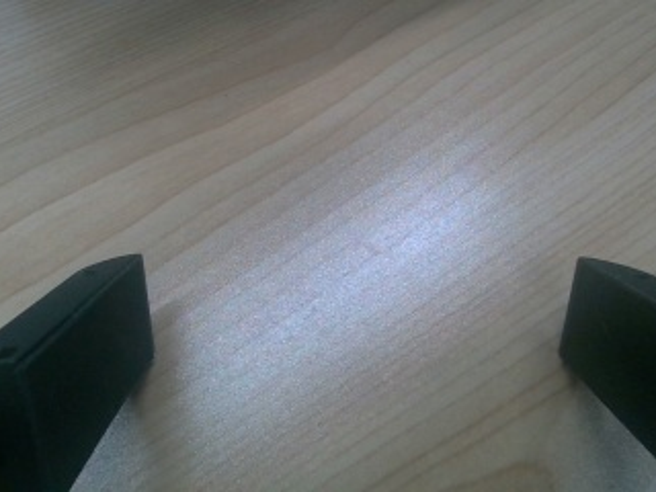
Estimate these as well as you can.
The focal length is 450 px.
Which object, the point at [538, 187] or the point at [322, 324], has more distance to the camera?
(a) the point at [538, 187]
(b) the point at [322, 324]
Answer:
(a) the point at [538, 187]
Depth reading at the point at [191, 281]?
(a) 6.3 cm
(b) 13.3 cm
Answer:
(b) 13.3 cm
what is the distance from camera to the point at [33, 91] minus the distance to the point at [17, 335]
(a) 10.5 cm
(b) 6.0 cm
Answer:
(a) 10.5 cm
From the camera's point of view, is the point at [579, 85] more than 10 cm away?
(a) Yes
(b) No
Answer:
(a) Yes
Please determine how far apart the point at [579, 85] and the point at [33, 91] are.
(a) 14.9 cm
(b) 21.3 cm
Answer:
(b) 21.3 cm
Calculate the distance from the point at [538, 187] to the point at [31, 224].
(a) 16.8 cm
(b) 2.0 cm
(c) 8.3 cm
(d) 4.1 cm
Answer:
(a) 16.8 cm
